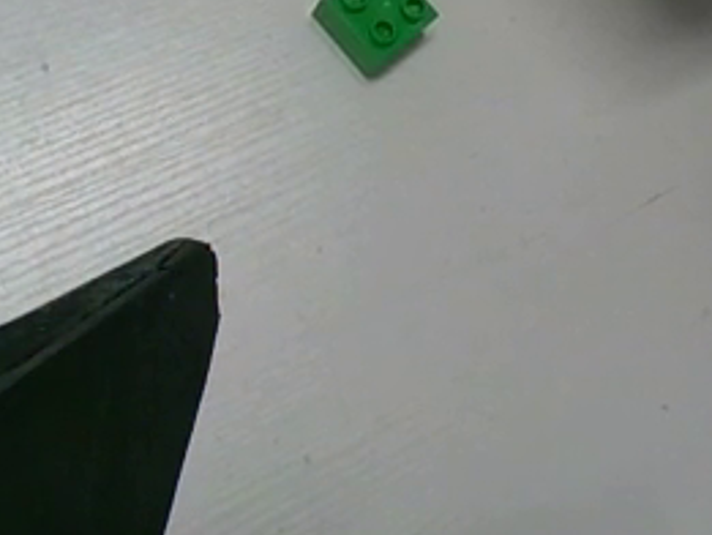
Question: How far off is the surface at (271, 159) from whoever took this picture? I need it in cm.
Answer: 39.1

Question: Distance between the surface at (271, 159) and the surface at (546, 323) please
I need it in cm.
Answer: 12.0

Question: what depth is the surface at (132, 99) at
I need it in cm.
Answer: 38.1

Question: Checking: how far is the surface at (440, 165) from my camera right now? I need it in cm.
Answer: 40.7

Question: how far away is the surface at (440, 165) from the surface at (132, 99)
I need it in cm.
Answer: 11.3

